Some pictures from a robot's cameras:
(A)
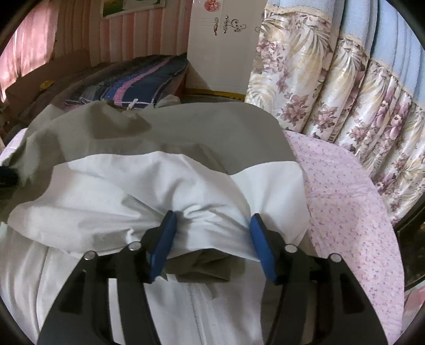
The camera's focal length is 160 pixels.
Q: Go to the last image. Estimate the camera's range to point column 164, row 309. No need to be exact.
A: 8 cm
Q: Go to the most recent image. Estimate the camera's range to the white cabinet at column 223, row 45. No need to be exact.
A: 173 cm
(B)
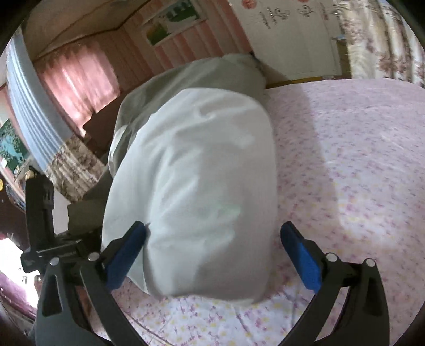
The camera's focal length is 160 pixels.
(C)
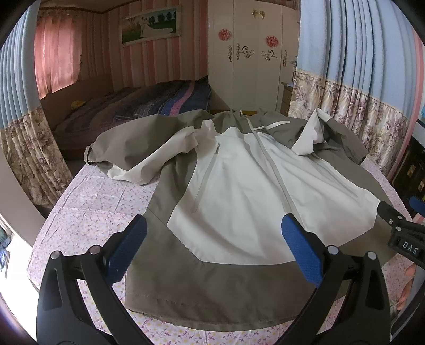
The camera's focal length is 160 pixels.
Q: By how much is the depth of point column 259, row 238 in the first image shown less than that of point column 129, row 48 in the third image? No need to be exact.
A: 233 cm
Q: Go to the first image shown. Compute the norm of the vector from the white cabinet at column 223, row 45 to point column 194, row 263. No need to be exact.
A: 249 cm
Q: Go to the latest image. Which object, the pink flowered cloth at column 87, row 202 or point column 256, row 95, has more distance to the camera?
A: point column 256, row 95
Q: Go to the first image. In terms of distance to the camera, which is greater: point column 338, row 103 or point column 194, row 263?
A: point column 338, row 103
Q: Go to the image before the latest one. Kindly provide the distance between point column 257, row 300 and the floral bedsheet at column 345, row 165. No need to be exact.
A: 18 cm
